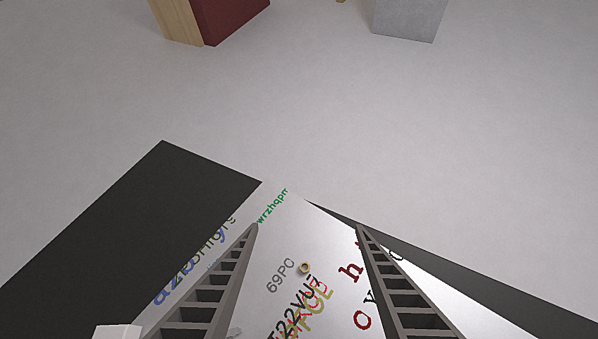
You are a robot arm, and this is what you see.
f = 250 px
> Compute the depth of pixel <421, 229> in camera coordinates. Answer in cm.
95.2 cm.
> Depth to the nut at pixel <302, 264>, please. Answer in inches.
9.7 in.
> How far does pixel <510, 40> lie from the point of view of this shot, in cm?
169.4 cm.
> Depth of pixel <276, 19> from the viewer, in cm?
210.0 cm.
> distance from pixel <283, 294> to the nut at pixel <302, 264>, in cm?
3.2 cm.
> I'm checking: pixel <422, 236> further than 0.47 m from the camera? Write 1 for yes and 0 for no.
1
